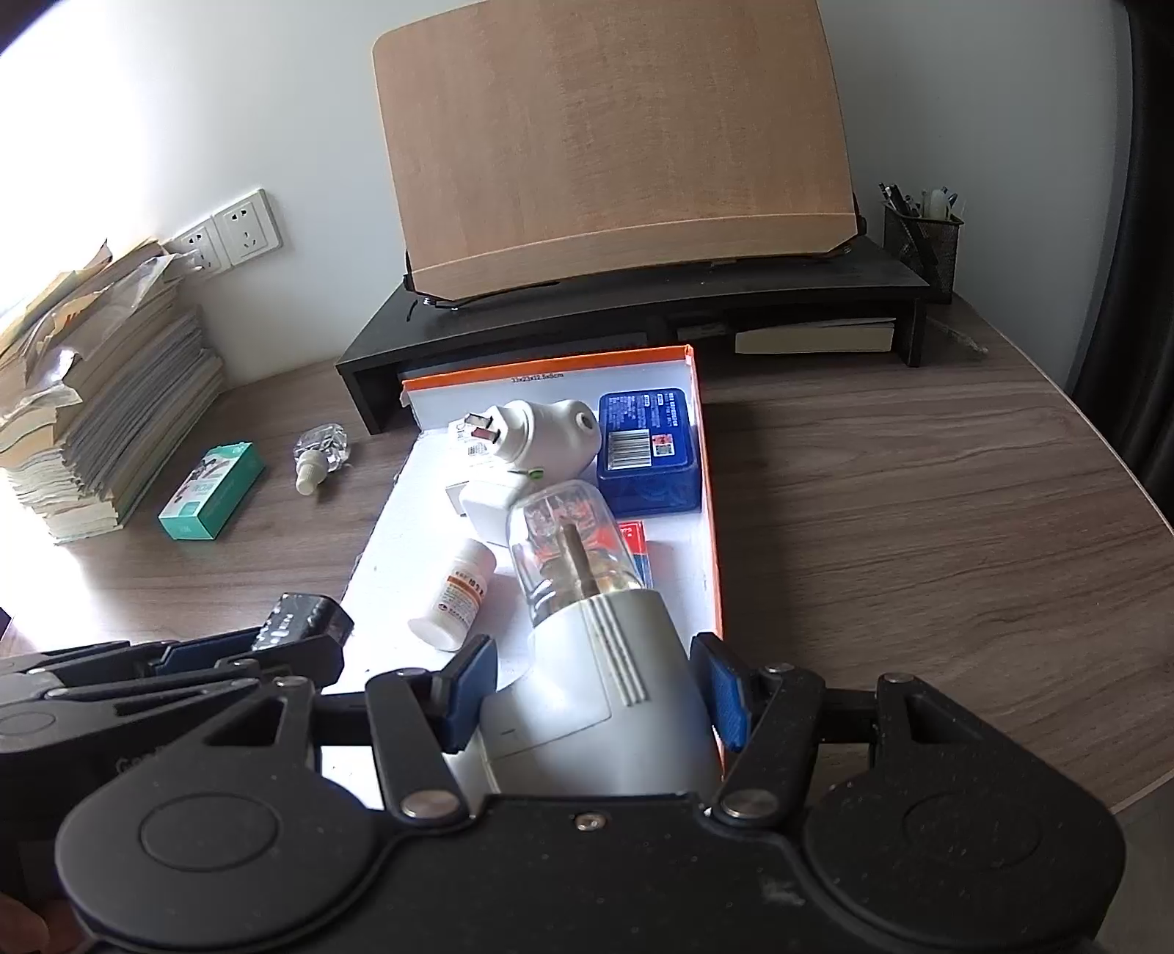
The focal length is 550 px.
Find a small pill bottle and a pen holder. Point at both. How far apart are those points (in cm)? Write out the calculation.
Small pill bottle: pixel (454, 594), depth ≈ 27.5 cm
Pen holder: pixel (922, 237), depth ≈ 43.6 cm
Offset in the image plane ≈ 52.9 cm
Depth offset = 43.6 - 27.5 = 16.1 cm
Straight-line distance = √(offset in the image plane² + depth offset²) = √(52.9² + 16.1²) = 55.3 cm
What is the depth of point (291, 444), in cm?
49.7
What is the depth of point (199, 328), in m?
0.599
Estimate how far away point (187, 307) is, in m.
0.580
